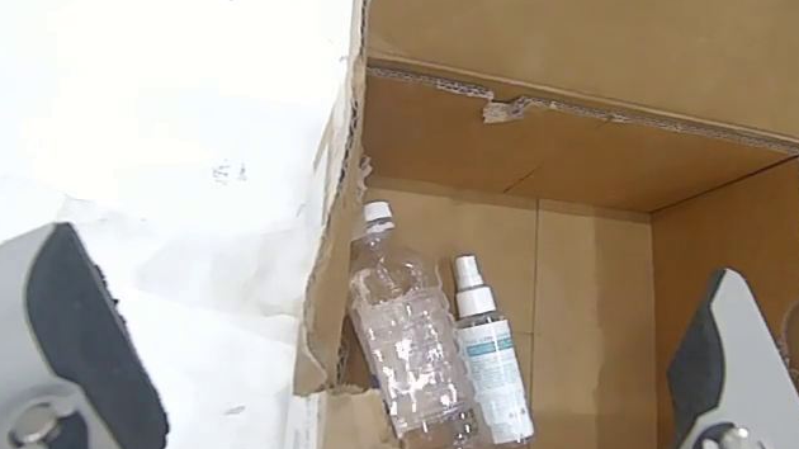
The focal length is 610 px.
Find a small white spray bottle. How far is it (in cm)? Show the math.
Location: (486, 359)
Edges: (461, 256), (514, 444)
Size in the image = sqrt((514 - 461)**2 + (444 - 256)**2) = 195 px
True size ~ 13.8 cm
Distance = focal length * true size / size in the image = 610 * 13.8 / 195 = 43.2 cm
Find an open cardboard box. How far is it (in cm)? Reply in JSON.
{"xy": [691, 1], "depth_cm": 29.9}
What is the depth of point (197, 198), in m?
0.43
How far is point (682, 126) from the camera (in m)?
0.36
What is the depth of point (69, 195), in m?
0.41
